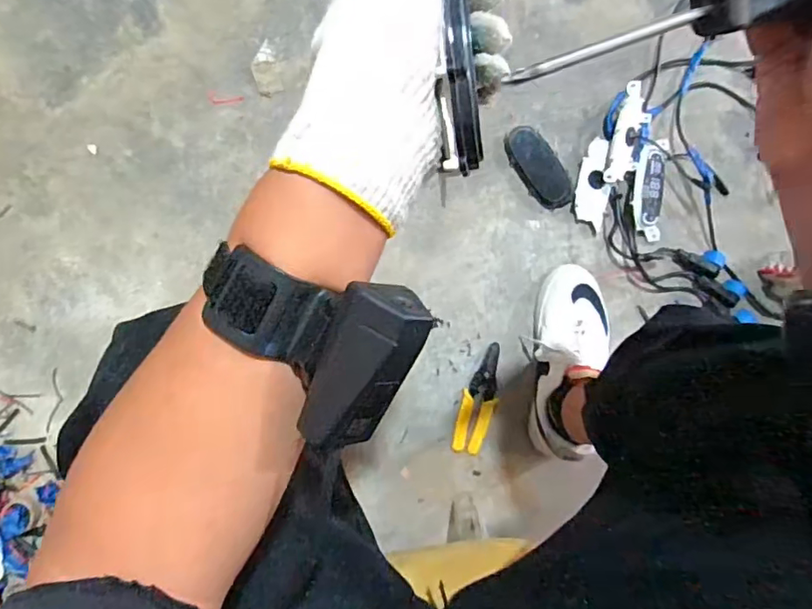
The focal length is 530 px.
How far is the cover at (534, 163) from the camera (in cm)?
82.0
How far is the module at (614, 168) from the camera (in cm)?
82.2
